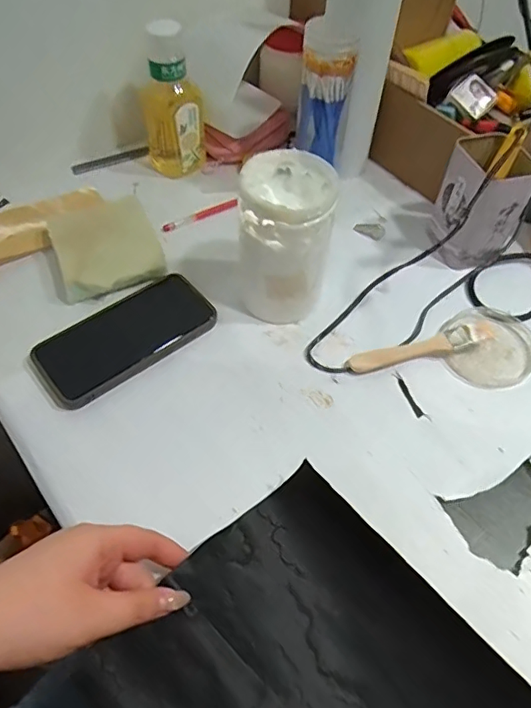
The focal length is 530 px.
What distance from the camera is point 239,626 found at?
35.4cm

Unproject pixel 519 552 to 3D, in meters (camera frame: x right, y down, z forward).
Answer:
(0.193, 0.151, 0.399)

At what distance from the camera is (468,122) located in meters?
0.571

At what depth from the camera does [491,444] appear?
1.478ft

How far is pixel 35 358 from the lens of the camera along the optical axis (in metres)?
0.484

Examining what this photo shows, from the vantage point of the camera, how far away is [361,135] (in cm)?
61.4

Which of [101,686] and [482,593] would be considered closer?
[101,686]

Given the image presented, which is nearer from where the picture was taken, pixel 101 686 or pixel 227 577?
pixel 101 686

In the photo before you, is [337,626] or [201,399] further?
[201,399]

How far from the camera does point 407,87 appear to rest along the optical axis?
587 mm

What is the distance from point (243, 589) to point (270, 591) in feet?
0.065

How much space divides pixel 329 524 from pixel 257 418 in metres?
0.109

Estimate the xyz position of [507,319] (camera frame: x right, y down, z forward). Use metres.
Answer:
(0.241, -0.035, 0.525)

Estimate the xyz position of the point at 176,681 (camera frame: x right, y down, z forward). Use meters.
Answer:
(-0.056, 0.205, 0.330)

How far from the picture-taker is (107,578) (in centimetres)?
34.1

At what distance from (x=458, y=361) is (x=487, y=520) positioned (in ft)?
0.496

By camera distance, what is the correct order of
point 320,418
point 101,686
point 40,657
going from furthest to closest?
point 320,418 → point 101,686 → point 40,657

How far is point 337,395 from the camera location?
47.1 cm

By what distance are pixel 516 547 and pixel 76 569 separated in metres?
0.317

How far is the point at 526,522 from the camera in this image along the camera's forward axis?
16.26 inches

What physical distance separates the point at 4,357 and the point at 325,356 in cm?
34.9

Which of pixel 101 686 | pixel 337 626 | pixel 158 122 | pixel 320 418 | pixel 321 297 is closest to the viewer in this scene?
pixel 101 686

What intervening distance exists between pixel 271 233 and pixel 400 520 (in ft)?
0.816
